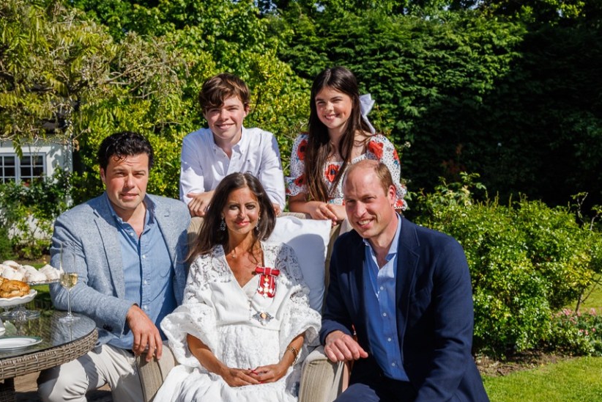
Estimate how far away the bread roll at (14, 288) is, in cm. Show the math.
Endpoints: (0, 288), (30, 291)
Physical size: about 12.2 cm
Apparent size = sqrt((30 - 0)^2 + (291 - 288)^2) = 30 px
Focal length: about 670 px
Depth = focal length * physical size / apparent size = 670 * 12.2 / 30 = 272.5 cm
